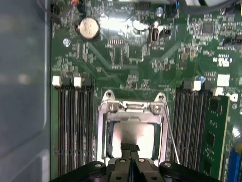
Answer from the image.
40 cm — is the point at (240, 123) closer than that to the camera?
Yep.
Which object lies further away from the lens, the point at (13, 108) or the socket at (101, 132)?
The socket at (101, 132).
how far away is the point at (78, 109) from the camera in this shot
Approx. 16.3 cm.
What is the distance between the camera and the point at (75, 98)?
Approx. 16.1 cm.
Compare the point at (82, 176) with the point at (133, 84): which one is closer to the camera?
The point at (82, 176).
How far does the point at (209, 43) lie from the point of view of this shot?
Approx. 15.9 cm.
